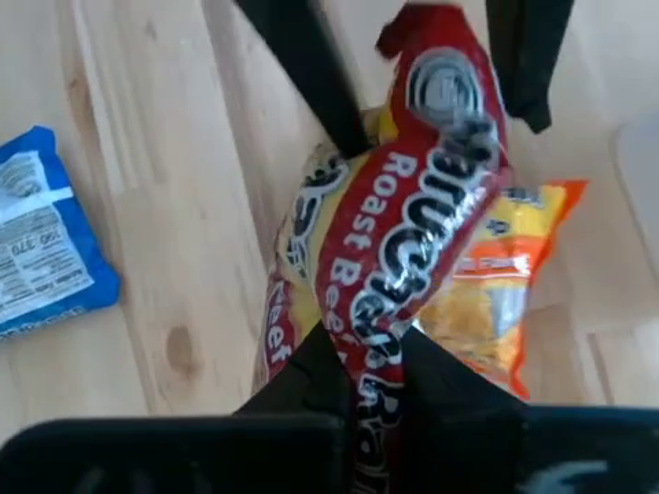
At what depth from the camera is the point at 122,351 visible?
0.280 meters

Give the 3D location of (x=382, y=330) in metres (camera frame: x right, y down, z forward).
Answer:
(0.009, 0.014, 0.078)

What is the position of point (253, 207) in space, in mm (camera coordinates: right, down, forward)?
(-48, -25, 281)

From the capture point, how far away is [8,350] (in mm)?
285

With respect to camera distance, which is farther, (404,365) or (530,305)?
(530,305)

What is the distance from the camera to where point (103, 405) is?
279 millimetres

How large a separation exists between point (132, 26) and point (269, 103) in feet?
0.361

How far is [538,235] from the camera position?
0.754ft

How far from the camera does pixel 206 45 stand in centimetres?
29.0

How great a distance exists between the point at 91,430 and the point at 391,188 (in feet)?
0.206

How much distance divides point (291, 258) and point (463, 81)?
0.052 m

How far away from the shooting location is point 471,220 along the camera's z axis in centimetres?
8.3

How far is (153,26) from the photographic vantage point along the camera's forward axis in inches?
11.53

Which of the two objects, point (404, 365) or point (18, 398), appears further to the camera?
point (18, 398)

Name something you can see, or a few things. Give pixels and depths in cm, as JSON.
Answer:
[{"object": "red-and-yellow packet", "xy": [372, 330], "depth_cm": 7.7}, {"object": "orange packet", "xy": [518, 268], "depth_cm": 22.5}]

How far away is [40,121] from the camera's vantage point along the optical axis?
11.57 inches

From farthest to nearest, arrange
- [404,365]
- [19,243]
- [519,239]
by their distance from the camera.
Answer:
[19,243] > [519,239] > [404,365]

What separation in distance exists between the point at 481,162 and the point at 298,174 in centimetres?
20.6
